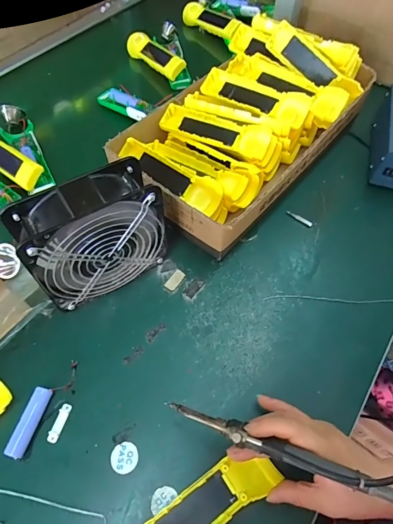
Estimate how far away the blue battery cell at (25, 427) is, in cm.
35.0
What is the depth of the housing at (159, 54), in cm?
70.4
